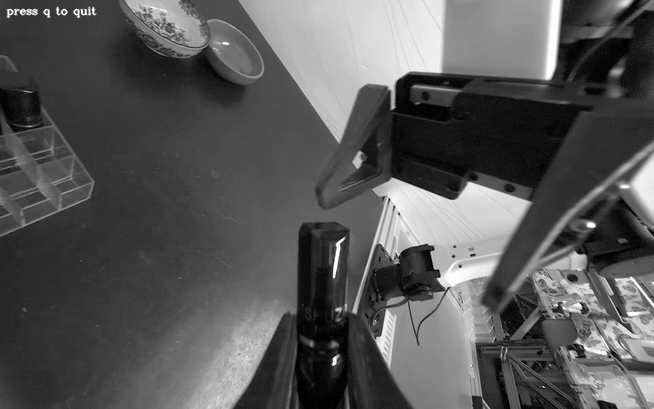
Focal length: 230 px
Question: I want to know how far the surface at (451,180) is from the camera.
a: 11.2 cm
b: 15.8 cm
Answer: b

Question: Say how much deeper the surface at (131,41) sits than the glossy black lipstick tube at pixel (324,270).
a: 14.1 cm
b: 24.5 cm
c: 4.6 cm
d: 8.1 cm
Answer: b

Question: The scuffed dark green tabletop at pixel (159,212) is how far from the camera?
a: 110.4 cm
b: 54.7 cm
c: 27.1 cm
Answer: c

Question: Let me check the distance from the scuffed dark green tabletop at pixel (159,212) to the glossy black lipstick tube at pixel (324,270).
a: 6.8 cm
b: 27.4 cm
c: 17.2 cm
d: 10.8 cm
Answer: b

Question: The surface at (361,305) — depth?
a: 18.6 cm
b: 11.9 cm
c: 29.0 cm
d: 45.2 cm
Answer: d

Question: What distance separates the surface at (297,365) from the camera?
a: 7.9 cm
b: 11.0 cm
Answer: a

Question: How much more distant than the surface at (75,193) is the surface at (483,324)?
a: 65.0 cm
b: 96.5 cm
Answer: a

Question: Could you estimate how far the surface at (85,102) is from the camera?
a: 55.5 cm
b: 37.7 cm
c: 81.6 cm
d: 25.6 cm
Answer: d

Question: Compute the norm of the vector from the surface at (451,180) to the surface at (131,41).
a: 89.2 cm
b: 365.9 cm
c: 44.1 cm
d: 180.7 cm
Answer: c

